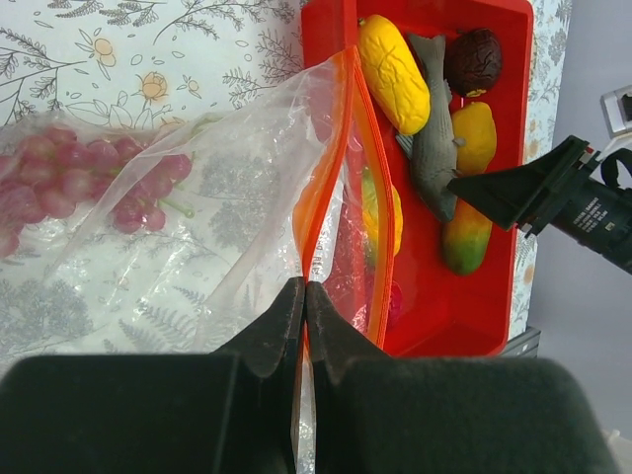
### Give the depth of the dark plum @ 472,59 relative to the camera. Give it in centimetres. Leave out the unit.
42.4

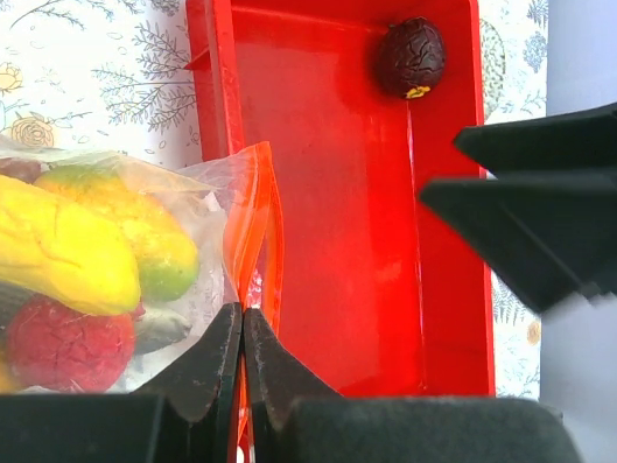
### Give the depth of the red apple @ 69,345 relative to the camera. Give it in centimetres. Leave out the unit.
22.6

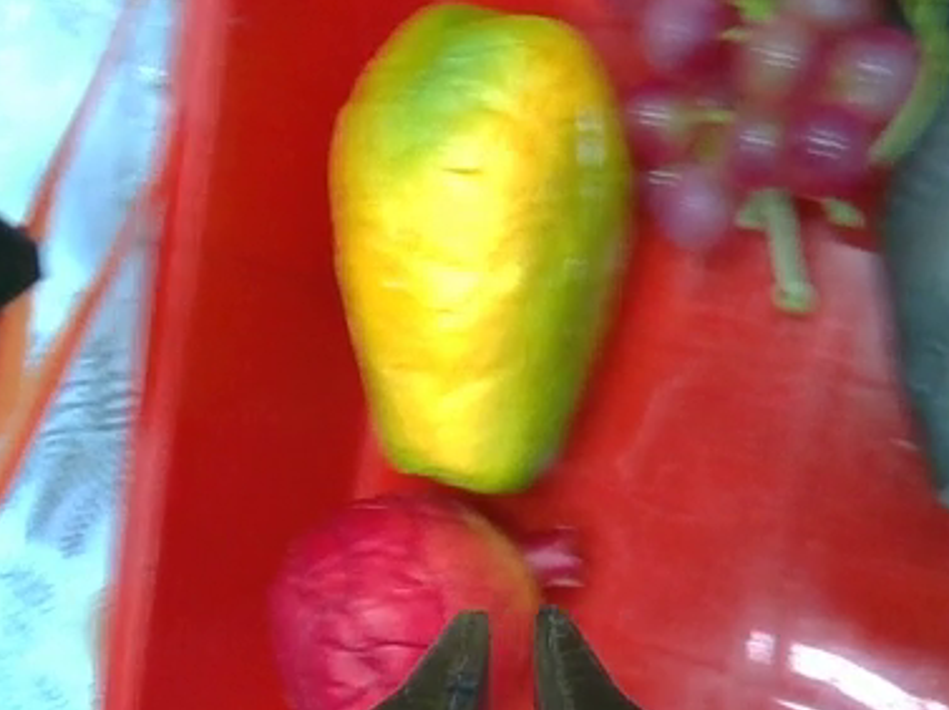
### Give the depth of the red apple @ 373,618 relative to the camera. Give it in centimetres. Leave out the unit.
21.9

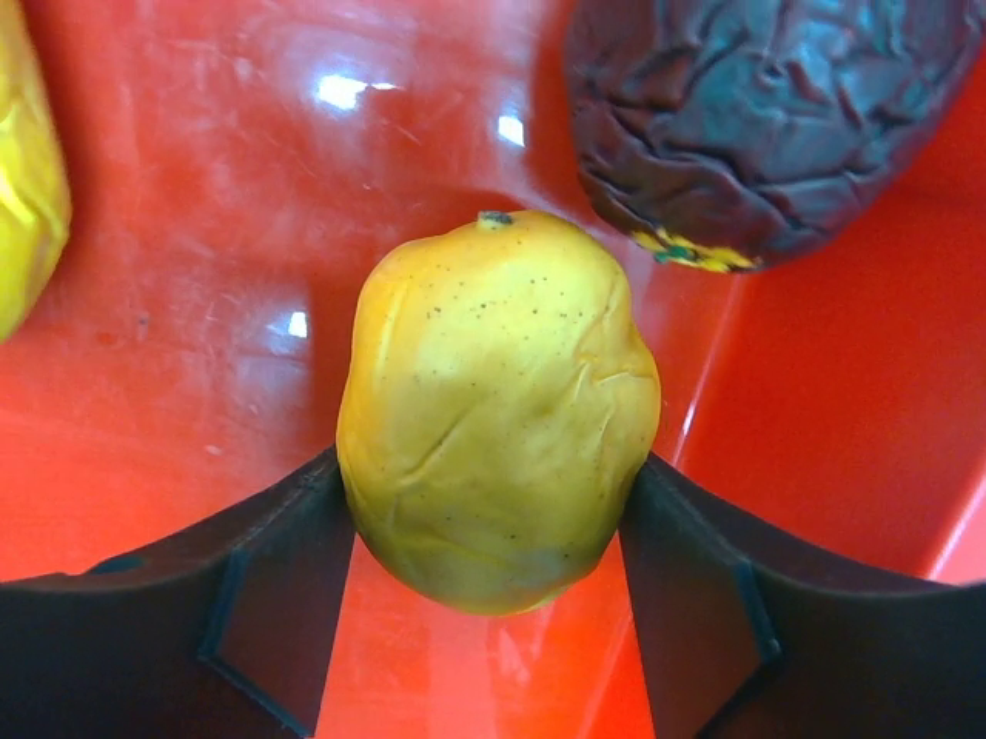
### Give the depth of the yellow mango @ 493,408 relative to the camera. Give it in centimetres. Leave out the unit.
10.0

